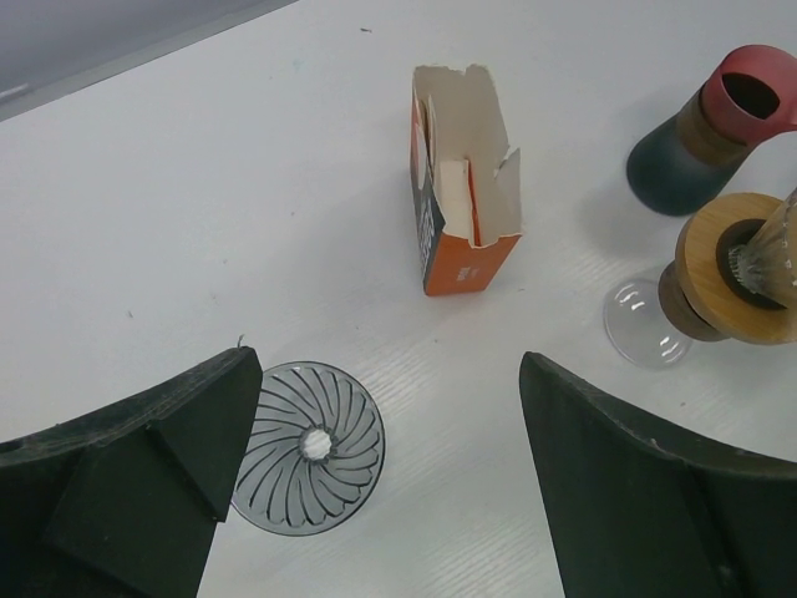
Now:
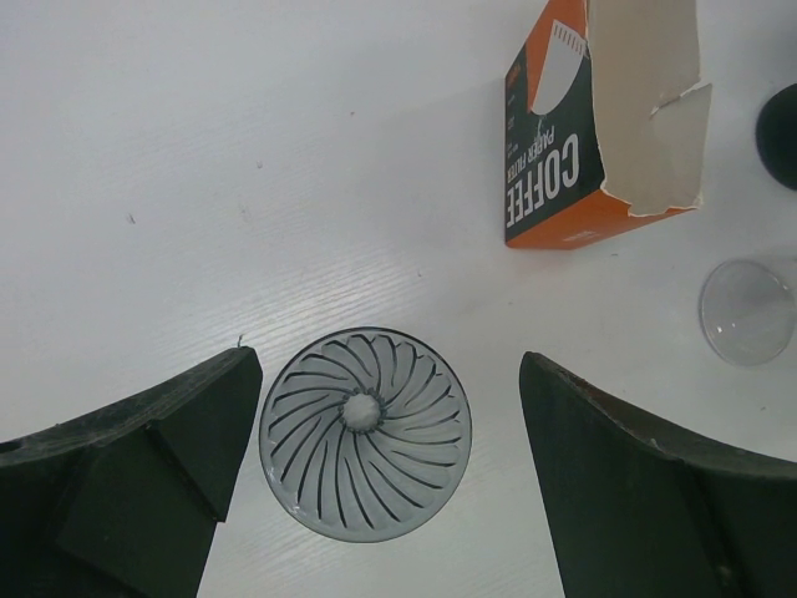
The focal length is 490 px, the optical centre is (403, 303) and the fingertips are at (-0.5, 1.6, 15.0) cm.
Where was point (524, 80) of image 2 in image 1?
[414, 168]
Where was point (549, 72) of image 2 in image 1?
[420, 159]
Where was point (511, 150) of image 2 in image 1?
[417, 220]
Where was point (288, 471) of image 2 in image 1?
[255, 498]
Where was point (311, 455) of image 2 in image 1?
[276, 481]
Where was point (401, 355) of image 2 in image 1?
[342, 392]
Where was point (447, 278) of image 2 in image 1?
[380, 327]
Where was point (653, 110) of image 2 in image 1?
[495, 172]
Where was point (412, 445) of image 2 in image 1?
[350, 471]
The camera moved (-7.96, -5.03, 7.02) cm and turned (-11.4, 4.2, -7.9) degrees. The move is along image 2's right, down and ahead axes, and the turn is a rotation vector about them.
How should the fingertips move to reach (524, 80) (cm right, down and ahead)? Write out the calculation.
Match in image 1: (414, 168)
Lens distortion: small
Corrected for the turn = (414, 168) rotated by (11.4, -4.2, 7.9) degrees = (405, 56)
Parallax in x = 405 - 524 = -119 px
Pixels from centre = 405 - 403 = 2 px
Depth = (focal length * move right - pixels from centre * move ahead) / parallax = (490 * (-7.96) - 2 * 7.02) / (-119) = (-3900.4 - 14.04) / (-119) = -3914.44 / (-119) = 32.9 cm
Right of the camera ~ 8.2 cm
Down from the camera ~ -15.2 cm
From the fingertips = (right, down, depth) - fingertips = (8.2, -15.2, 32.9) - (-0.5, 1.6, 15.0) = (8.7, -16.8, 17.9) cm
Between the fingers? no
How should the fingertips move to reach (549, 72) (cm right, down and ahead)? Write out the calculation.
Match in image 1: (420, 159)
Lens distortion: small
Corrected for the turn = (420, 159) rotated by (11.4, -4.2, 7.9) degrees = (412, 47)
Parallax in x = 412 - 549 = -137 px
Pixels from centre = 412 - 403 = 9 px
Depth = (focal length * move right - pixels from centre * move ahead) / parallax = (490 * (-7.96) - 9 * 7.02) / (-137) = (-3900.4 - 63.18) / (-137) = -3963.58 / (-137) = 28.9 cm
Right of the camera ~ 8.7 cm
Down from the camera ~ -13.8 cm
From the fingertips = (right, down, depth) - fingertips = (8.7, -13.8, 28.9) - (-0.5, 1.6, 15.0) = (9.2, -15.4, 13.9) cm
Between the fingers? no
